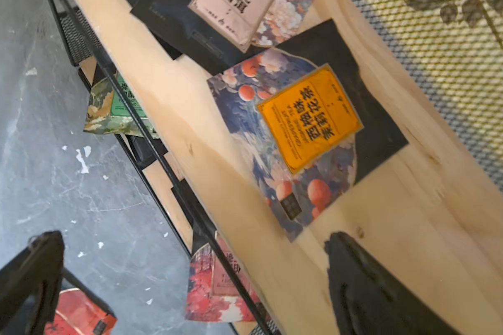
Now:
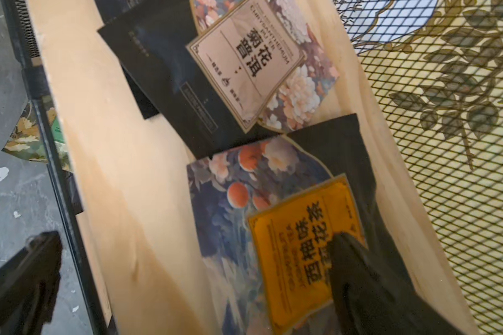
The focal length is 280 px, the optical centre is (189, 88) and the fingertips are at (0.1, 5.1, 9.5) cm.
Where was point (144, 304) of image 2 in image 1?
[200, 167]
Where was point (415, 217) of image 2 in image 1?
[402, 84]
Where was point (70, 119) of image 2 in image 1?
[128, 70]
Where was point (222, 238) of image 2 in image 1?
[242, 120]
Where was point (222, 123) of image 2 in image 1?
[226, 50]
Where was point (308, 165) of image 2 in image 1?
[296, 63]
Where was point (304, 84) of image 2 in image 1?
[285, 8]
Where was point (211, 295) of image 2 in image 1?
[241, 153]
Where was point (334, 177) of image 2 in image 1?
[318, 67]
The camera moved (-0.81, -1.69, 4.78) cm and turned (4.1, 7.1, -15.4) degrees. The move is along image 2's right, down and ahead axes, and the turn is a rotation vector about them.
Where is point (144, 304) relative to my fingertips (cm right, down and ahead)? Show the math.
Same point in image 1: (200, 167)
Lens distortion: small
Corrected for the turn = (200, 167) rotated by (-4.1, -7.1, 15.4) degrees = (141, 185)
Disparity in y = 185 - 304 = -119 px
Pixels from centre = 185 - 88 = 97 px
Depth = (focal length * move down - pixels from centre * move ahead) / disparity = (280 * (-1.69) - 97 * 4.78) / (-119) = (-473.2 - 463.66) / (-119) = -936.86 / (-119) = 7.9 cm
Right of the camera ~ -1.3 cm
Down from the camera ~ 5.7 cm
From the fingertips = (right, down, depth) - fingertips = (-1.3, 5.7, 7.9) - (0.1, 5.1, 9.5) = (-1.4, 0.6, -1.6) cm
Between the fingers? yes
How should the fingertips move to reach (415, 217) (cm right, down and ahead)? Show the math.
Same point in image 1: (402, 84)
Lens distortion: small
Corrected for the turn = (402, 84) rotated by (-4.1, -7.1, 15.4) degrees = (345, 152)
Disparity in x = 345 - 415 = -70 px
Pixels from centre = 345 - 189 = 156 px
Depth = (focal length * move right - pixels from centre * move ahead) / disparity = (280 * (-0.81) - 156 * 4.78) / (-70) = (-226.8 - 745.68) / (-70) = -972.48 / (-70) = 13.9 cm
Right of the camera ~ 11.2 cm
Down from the camera ~ 6.0 cm
From the fingertips = (right, down, depth) - fingertips = (11.2, 6.0, 13.9) - (0.1, 5.1, 9.5) = (11.1, 0.9, 4.4) cm
Between the fingers? no
